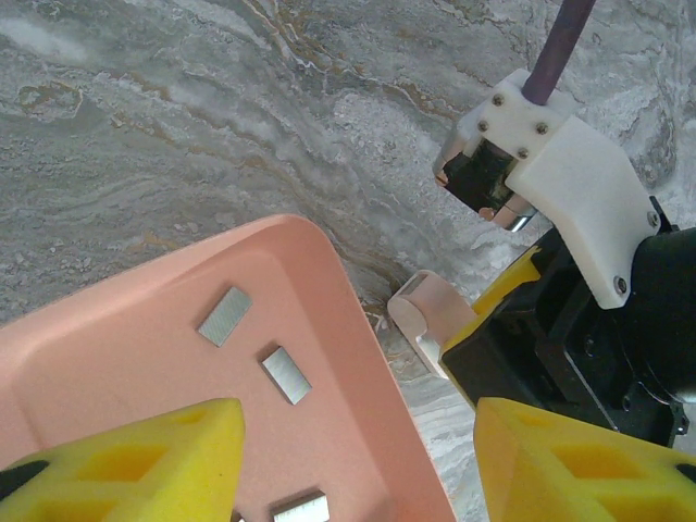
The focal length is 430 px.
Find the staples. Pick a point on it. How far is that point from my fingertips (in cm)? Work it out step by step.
Where the fingertips would meet: at (359, 422), depth ≈ 9.3 cm
Staples: at (286, 374), depth ≈ 20.1 cm
Forward = object depth - fingertip depth = 20.1 - 9.3 = 10.8 cm
Right of the fingertips ≈ -3.3 cm
Down from the fingertips ≈ 1.8 cm
Total distance = √(forward² + right² + down²) = √(10.8² + (-3.3)² + 1.8²) = 11.4 cm
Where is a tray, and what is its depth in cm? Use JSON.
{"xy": [120, 349], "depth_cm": 17.3}
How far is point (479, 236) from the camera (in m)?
0.285
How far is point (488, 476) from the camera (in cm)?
8.4
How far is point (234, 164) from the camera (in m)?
0.209
